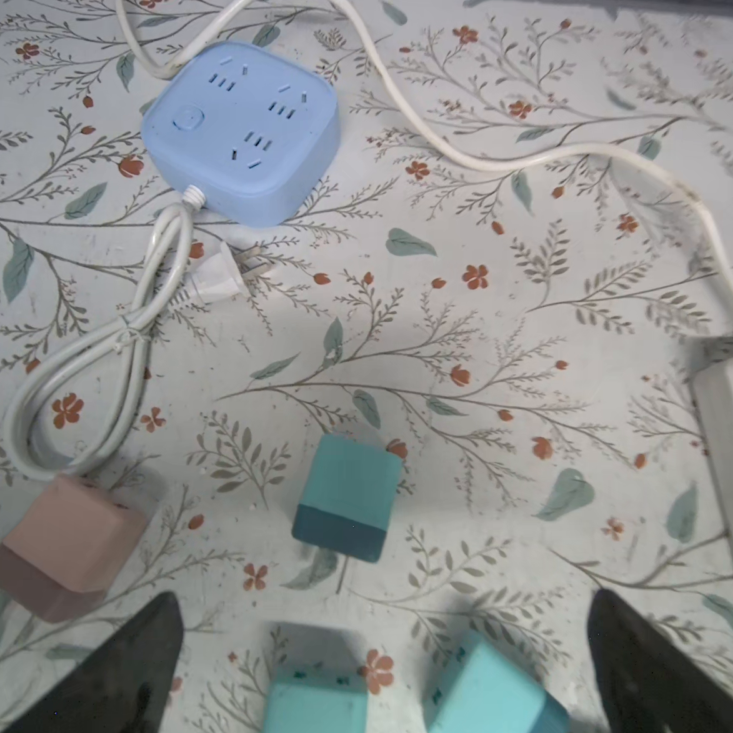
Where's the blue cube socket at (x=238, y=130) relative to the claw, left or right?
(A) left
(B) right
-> (A) left
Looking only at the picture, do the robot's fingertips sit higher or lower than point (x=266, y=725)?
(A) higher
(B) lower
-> (A) higher
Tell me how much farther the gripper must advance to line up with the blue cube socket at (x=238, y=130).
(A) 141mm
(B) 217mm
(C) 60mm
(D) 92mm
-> (B) 217mm
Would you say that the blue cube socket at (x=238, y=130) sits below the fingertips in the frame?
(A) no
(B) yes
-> (A) no
